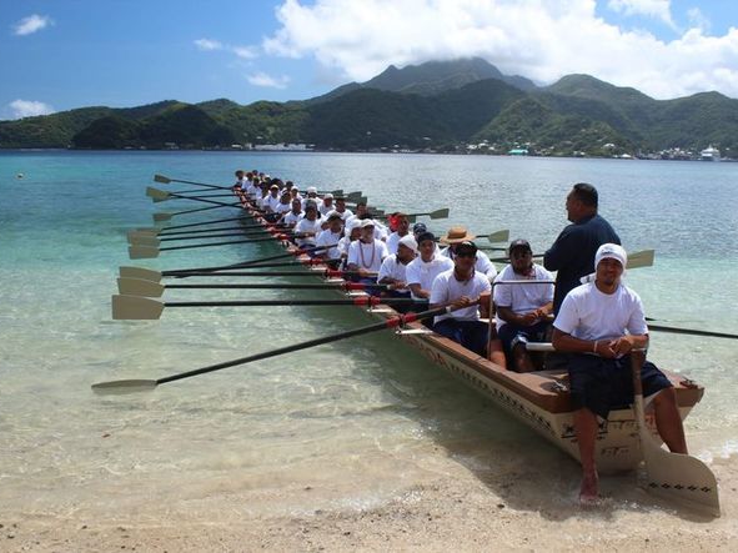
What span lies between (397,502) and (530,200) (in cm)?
3414

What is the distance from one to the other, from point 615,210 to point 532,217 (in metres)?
8.07

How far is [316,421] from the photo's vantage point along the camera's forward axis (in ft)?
22.4

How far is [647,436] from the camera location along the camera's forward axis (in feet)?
15.7

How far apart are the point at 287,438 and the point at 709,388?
5043 millimetres

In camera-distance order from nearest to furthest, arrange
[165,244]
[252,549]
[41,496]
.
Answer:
[252,549]
[41,496]
[165,244]

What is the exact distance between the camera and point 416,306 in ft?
27.3

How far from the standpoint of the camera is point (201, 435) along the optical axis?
6.48 metres

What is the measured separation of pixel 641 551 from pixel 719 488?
1.30 m

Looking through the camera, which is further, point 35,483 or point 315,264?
point 315,264

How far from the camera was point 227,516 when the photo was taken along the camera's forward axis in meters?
4.93

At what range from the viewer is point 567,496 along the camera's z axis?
5006 millimetres

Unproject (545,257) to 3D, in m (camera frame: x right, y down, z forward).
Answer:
(1.58, -0.17, 5.76)

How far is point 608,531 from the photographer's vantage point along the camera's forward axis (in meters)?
4.52

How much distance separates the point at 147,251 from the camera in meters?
13.0

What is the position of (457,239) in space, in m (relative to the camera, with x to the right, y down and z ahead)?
(1.14, -0.48, 8.28)

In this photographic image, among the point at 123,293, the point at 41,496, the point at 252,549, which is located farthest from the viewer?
the point at 123,293

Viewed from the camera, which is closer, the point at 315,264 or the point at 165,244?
the point at 315,264

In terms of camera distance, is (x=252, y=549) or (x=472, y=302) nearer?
(x=252, y=549)

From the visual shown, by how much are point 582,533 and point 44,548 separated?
3.76m

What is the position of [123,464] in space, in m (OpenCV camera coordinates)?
(-2.22, 1.70, 5.86)

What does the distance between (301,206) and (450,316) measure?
36.2 ft

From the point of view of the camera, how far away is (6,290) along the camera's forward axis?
12.8m
